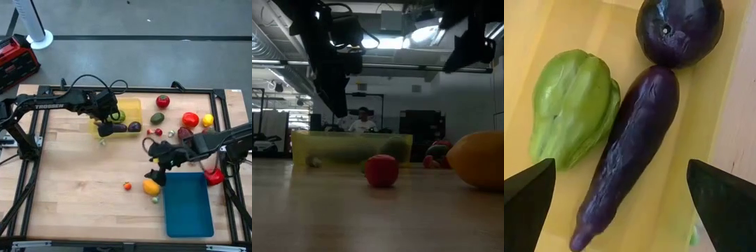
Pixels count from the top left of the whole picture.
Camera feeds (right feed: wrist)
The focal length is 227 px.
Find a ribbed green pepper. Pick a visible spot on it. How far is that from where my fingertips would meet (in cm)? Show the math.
Where the fingertips would meet: pixel (624, 168), depth ≈ 11.0 cm
Ribbed green pepper: pixel (574, 105), depth ≈ 16.4 cm
Forward = object depth - fingertip depth = 16.4 - 11.0 = 5.4 cm
Right of the fingertips ≈ -3.1 cm
Down from the fingertips ≈ -3.6 cm
Straight-line distance = √(forward² + right² + down²) = √(5.4² + (-3.1)² + (-3.6)²) = 7.2 cm
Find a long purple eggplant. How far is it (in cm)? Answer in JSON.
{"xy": [633, 150], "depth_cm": 18.1}
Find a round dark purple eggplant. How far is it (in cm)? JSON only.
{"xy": [679, 30], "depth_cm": 16.5}
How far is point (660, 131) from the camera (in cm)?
18.1
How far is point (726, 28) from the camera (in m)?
0.216
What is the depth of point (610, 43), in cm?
22.5
